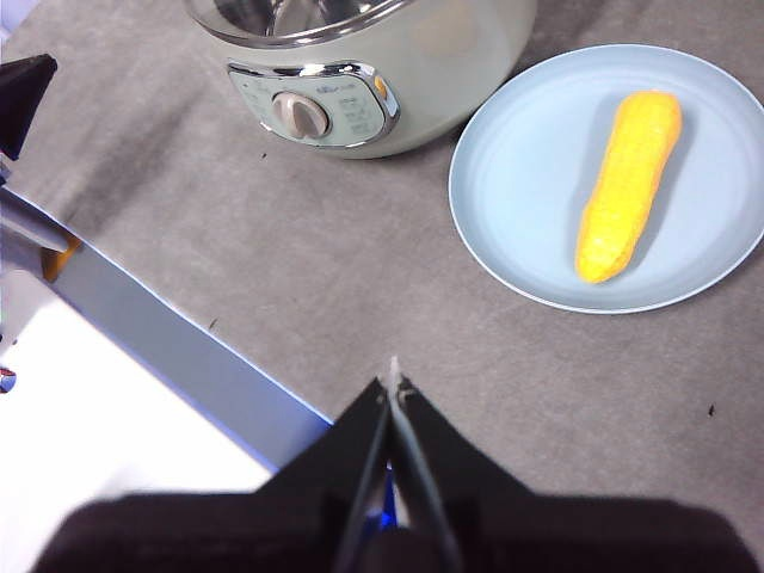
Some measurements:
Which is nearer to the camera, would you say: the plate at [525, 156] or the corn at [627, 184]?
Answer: the corn
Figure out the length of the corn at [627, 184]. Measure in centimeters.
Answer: 12.8 cm
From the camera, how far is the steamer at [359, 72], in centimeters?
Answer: 33.1 cm
